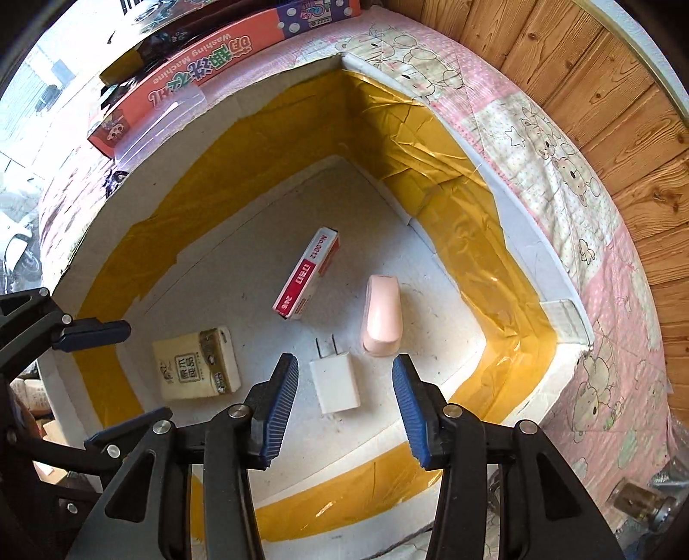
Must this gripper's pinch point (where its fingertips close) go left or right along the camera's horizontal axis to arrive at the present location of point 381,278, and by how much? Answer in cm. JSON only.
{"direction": "right", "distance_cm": 2.7}

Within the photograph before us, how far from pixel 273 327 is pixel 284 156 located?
0.465 feet

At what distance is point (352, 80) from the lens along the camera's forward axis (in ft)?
0.484

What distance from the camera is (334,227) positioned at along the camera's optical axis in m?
0.225

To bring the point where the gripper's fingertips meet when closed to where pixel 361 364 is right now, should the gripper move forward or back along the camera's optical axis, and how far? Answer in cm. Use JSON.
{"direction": "forward", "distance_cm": 8.0}

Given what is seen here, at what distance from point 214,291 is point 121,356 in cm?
12.7

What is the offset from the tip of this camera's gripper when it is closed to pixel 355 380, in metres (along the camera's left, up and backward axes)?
(-0.008, -0.032, -0.059)

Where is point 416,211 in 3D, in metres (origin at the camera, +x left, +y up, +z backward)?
(-0.058, 0.060, -0.195)

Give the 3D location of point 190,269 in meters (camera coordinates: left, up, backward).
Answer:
(0.137, 0.017, -0.212)

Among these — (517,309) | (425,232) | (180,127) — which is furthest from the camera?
(425,232)

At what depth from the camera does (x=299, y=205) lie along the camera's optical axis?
228mm

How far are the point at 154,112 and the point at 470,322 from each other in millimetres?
461

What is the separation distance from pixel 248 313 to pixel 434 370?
16.6cm

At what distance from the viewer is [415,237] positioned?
0.222 metres

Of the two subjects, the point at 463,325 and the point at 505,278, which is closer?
the point at 505,278

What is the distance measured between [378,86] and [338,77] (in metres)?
0.034

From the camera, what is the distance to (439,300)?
0.707 ft

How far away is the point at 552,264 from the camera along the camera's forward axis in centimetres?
10.7

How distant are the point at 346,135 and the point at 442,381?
9.03 inches

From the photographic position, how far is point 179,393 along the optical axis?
0.182 meters

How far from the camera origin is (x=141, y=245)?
0.469ft

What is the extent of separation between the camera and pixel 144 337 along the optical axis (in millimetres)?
206

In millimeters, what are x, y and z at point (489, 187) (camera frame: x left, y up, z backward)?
(-78, 53, -118)

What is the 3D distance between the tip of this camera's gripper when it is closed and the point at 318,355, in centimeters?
8.6

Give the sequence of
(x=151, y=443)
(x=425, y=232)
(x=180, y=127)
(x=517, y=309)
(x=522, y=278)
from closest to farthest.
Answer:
1. (x=151, y=443)
2. (x=180, y=127)
3. (x=522, y=278)
4. (x=517, y=309)
5. (x=425, y=232)

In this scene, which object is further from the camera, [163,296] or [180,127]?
[163,296]

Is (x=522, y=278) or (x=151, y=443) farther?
(x=522, y=278)
